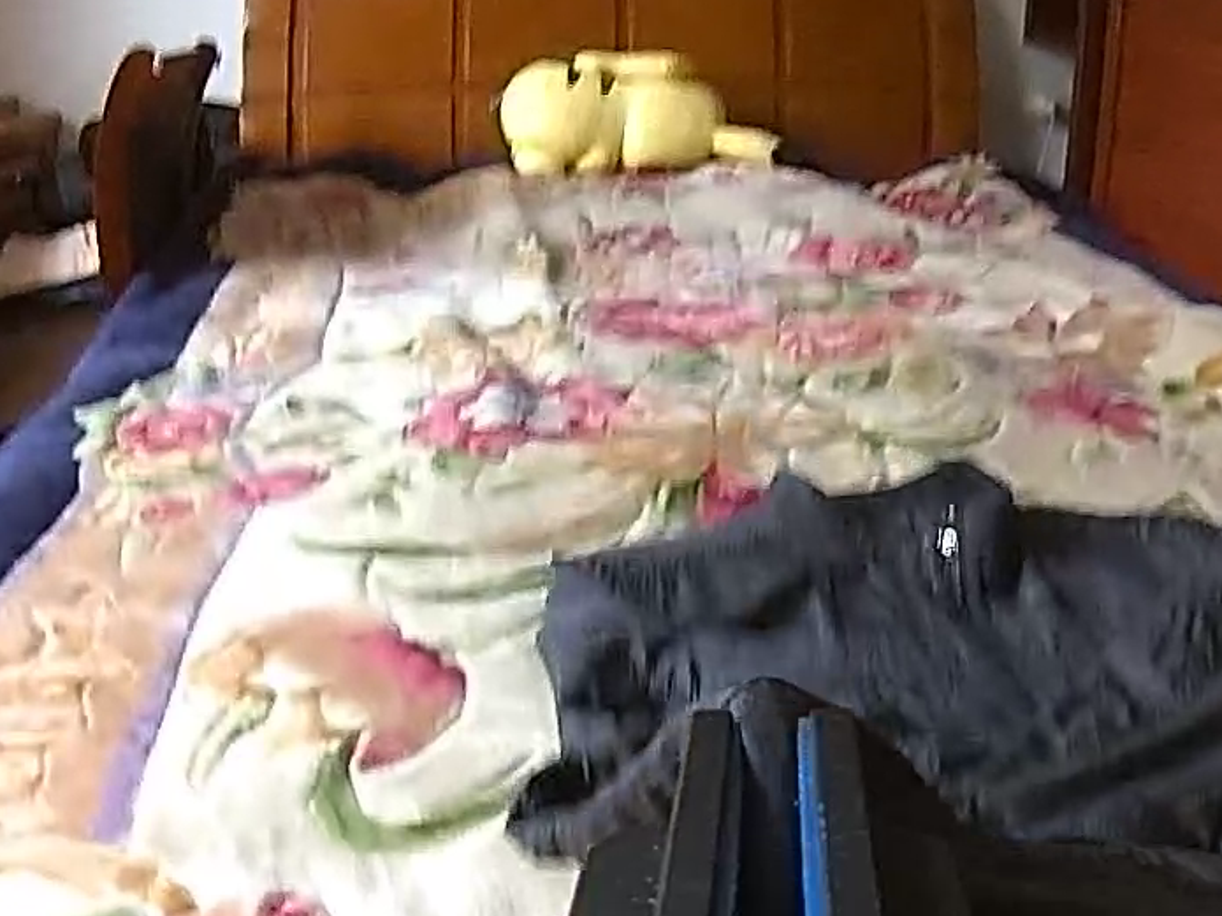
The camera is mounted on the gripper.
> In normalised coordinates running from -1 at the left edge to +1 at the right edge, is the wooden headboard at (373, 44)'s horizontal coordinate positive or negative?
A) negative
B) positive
A
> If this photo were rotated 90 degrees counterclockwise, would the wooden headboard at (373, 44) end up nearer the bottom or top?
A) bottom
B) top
A
